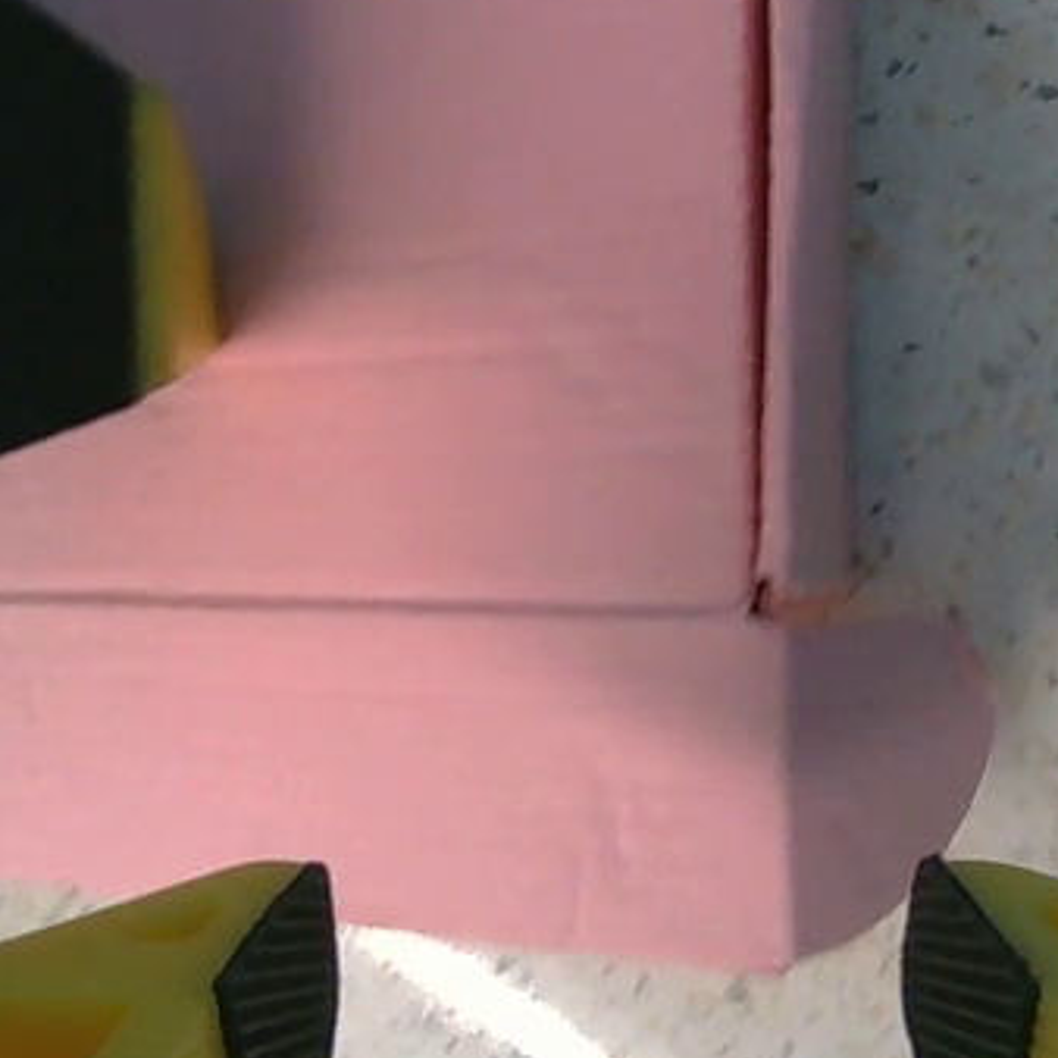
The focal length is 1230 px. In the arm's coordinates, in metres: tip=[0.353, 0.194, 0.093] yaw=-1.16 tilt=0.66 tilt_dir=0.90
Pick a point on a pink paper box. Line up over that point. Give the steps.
Pink paper box: at (442, 596)
Spot straight below the gripper: (759, 821)
Offset right in the picture ≈ -0.038 m
Offset up in the picture ≈ 0.025 m
Picture right, in the arm's axes = (cos(yaw), sin(yaw)) = (cos(-1.16), sin(-1.16)) = (0.399, -0.917)
Picture up, in the arm's axes = (-sin(yaw), cos(yaw)) = (0.917, 0.399)
Move = offset right × picture right + offset up × picture up = -0.038 × (0.399, -0.917) + 0.025 × (0.917, 0.399) = (0.008, 0.045) m
New position = tip + move = (0.353, 0.194) + (0.008, 0.045) = (0.361, 0.239) m
Length of the move = √(0.008² + 0.045²) = 0.046 m
Lined up before moving (within 0.02 m)? 0.046 ≥ 0.02, so no
